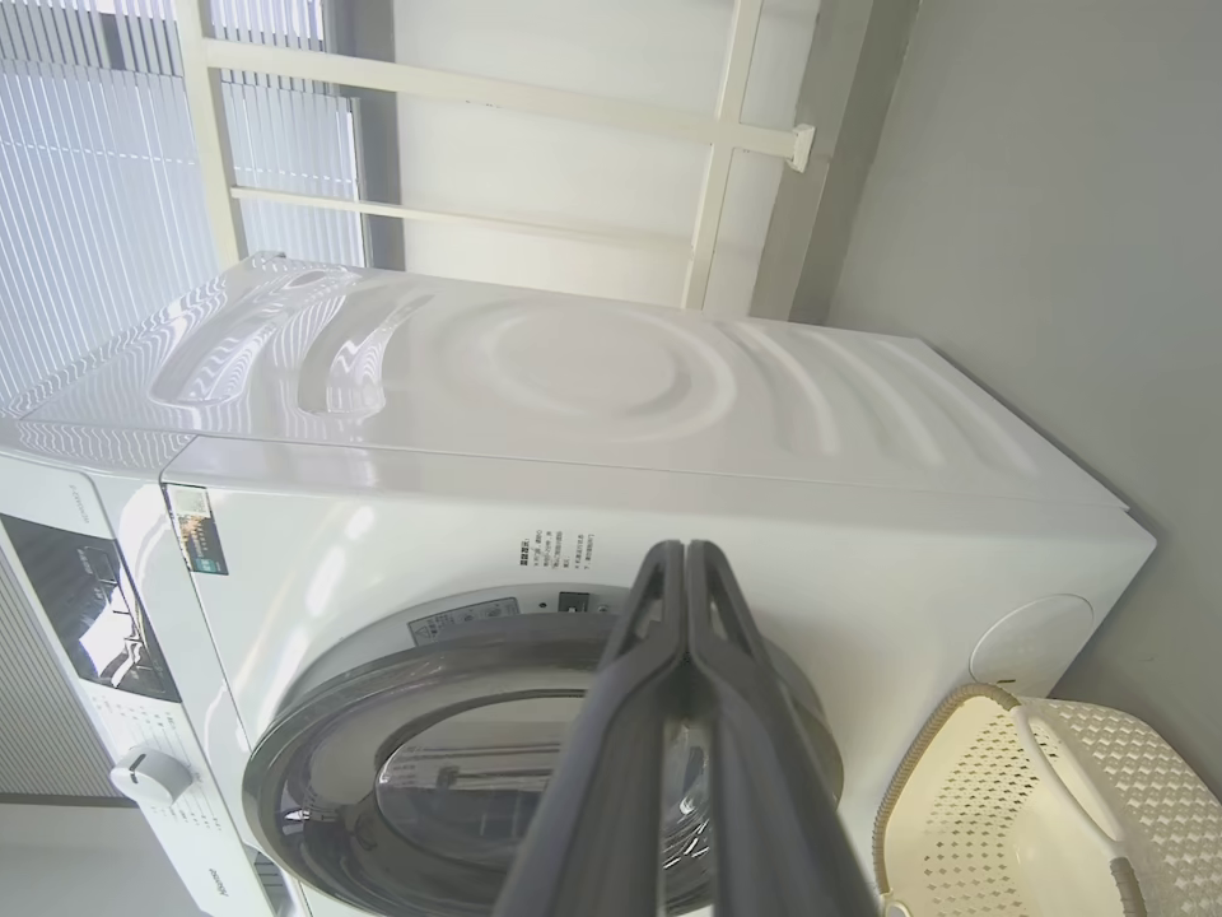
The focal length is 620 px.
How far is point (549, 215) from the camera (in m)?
1.196
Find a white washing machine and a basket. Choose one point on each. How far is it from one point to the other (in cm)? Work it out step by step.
White washing machine: at (332, 498), depth ≈ 37.9 cm
Basket: at (1001, 842), depth ≈ 60.8 cm
Gap across the image ≈ 63.5 cm
Depth gap = 60.8 − 37.9 = 22.9 cm
Straight-line distance = √(gap across the image² + depth gap²) = √(63.5² + 22.9²) = 67.5 cm
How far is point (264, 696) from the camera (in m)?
0.454
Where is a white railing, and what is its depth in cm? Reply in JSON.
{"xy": [214, 55], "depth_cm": 92.3}
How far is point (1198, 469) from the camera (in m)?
0.477
